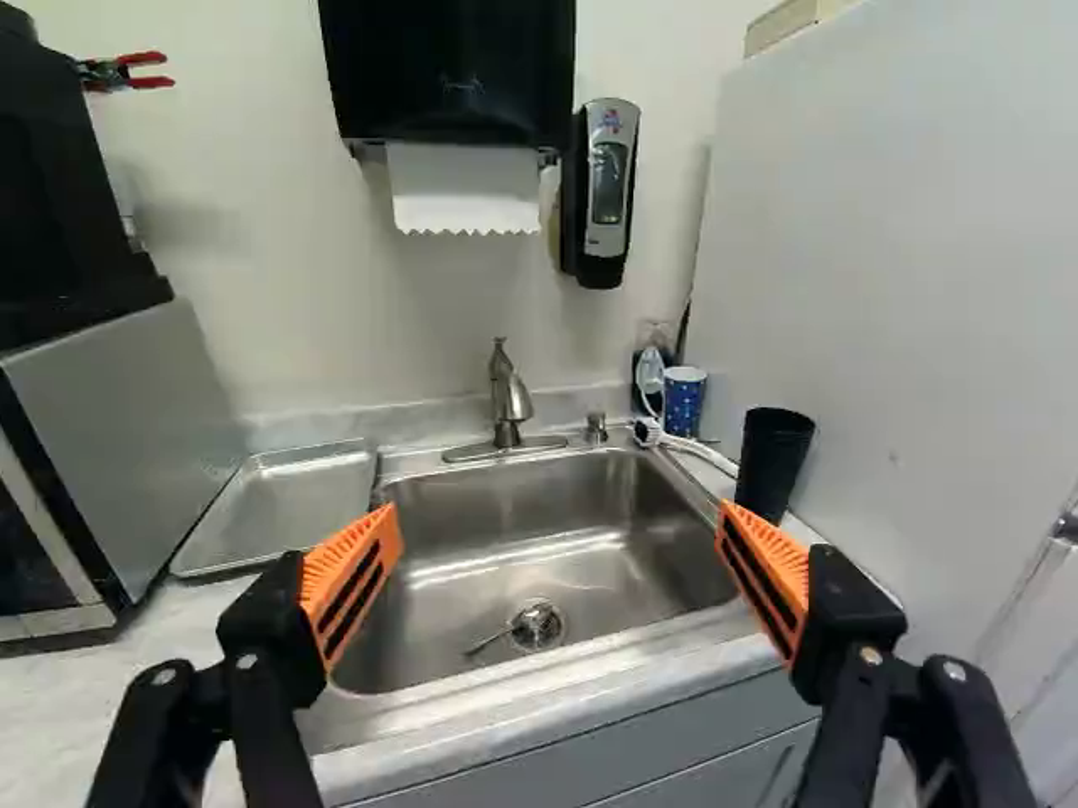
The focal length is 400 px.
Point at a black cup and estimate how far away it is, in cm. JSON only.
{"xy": [775, 463], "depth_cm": 56.8}
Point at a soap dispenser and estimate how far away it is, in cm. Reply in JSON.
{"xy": [605, 192], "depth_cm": 69.6}
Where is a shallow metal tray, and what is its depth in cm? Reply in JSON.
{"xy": [278, 510], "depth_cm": 67.7}
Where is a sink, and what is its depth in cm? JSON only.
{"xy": [524, 632], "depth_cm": 69.9}
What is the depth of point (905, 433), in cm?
46.9
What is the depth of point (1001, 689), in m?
0.393
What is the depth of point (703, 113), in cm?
75.9
